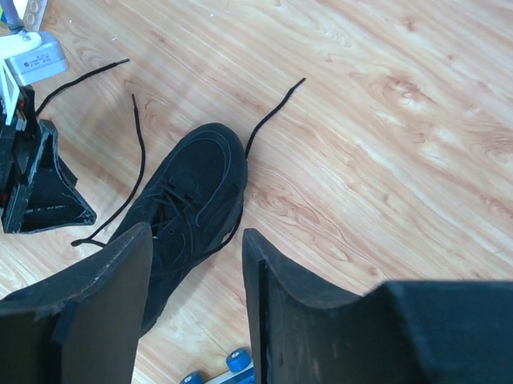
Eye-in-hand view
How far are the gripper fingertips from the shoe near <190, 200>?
About 18.9 centimetres

